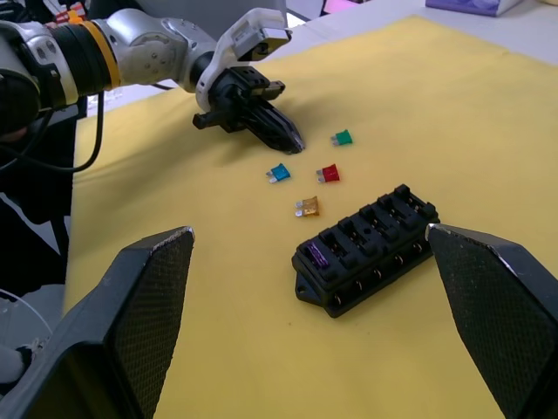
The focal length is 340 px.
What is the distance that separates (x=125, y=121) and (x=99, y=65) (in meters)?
0.110

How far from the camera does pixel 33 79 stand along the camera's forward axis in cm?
27.1

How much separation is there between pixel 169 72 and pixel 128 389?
0.357 metres

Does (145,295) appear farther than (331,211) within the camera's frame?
No

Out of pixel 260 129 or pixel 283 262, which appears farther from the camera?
pixel 260 129

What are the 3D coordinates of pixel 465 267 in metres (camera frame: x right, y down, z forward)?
(0.047, 0.015, 0.083)

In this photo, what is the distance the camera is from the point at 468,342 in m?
0.083

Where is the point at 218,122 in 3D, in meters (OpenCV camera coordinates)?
(-0.057, -0.085, 0.336)

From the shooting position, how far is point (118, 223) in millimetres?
297

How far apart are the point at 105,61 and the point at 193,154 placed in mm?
115

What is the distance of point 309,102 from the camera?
0.367m

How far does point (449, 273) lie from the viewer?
92 mm

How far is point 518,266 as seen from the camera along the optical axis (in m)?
0.069

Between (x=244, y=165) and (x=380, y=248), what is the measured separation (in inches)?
6.35

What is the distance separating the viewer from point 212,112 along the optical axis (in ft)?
1.103

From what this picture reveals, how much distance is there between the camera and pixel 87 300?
0.063 meters

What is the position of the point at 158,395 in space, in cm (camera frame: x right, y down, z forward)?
(-2.6, 4.1, 7.4)

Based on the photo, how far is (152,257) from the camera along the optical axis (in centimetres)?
7.3

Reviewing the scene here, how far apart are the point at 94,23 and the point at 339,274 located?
12.38 inches

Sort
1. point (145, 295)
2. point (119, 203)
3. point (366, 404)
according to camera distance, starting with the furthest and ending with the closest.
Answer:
1. point (119, 203)
2. point (366, 404)
3. point (145, 295)

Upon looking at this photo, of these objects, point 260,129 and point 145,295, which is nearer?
point 145,295

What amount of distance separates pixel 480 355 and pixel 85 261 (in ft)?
0.931

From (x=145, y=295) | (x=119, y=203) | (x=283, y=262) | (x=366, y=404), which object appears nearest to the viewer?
(x=145, y=295)
